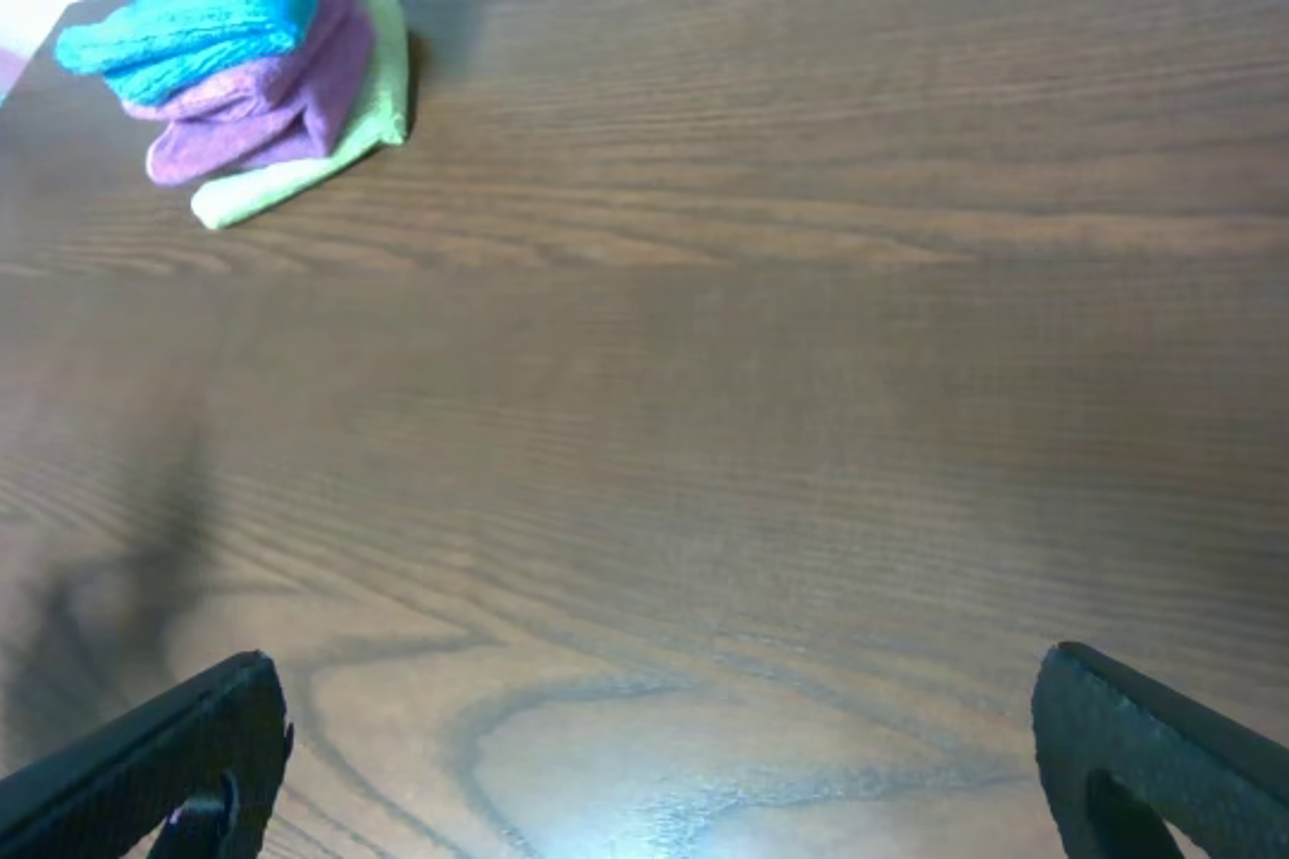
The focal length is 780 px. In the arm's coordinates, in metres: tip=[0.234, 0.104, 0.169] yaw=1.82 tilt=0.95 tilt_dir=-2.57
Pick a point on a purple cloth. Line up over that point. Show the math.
Purple cloth: at (247, 87)
Going straight down, the gripper lands at: (872, 770)
Gap right in the picture ≈ -0.276 m
Gap up in the picture ≈ 0.333 m
Picture right, in the arm's axes = (cos(yaw), sin(yaw)) = (cos(1.82), sin(1.82)) = (-0.247, 0.969)
Picture up, in the arm's axes = (-sin(yaw), cos(yaw)) = (-0.969, -0.247)
Move = gap right × picture right + gap up × picture up = -0.276 × (-0.247, 0.969) + 0.333 × (-0.969, -0.247) = (-0.255, -0.350) m
Target = tip + move = (0.234, 0.104) + (-0.255, -0.350) = (-0.021, -0.246) m
Length of the move = √((-0.255)² + (-0.350)²) = 0.433 m
Lined up before moving (within 0.02 m)? 0.433 ≥ 0.02, so no
